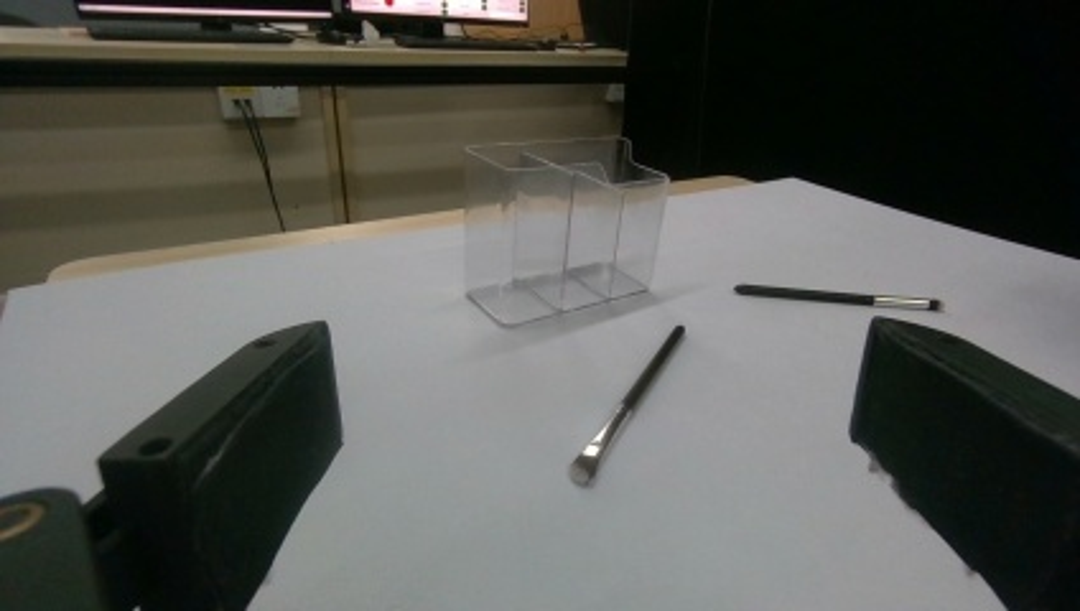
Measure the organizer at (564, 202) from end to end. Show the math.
Real size ≈ 13.1 cm
Endpoints: (467, 231), (658, 231)
Size in pixels = 658 - 467 = 191 px
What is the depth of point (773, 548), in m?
0.213
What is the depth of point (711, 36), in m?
1.478
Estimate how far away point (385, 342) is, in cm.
32.5
